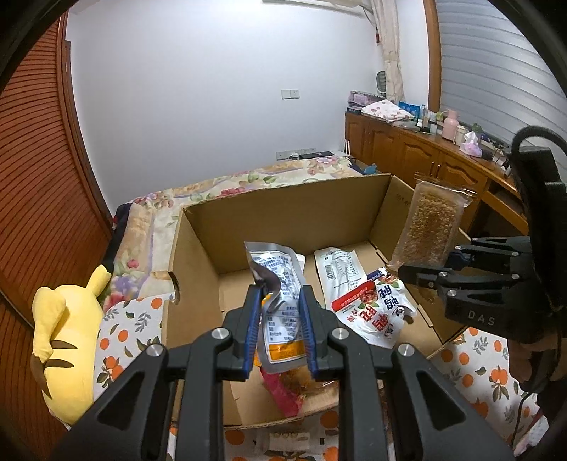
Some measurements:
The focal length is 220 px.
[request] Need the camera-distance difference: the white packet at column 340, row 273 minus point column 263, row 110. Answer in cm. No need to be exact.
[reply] around -140 cm
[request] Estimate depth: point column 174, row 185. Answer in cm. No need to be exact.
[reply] around 183 cm
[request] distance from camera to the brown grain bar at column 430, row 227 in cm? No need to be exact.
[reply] around 16 cm
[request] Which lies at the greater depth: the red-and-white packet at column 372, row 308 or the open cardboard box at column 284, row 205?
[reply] the open cardboard box
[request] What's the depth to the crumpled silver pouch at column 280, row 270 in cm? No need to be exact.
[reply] around 12 cm
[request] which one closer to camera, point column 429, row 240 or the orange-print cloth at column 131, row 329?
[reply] point column 429, row 240
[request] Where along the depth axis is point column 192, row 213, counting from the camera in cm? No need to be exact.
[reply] around 25 cm
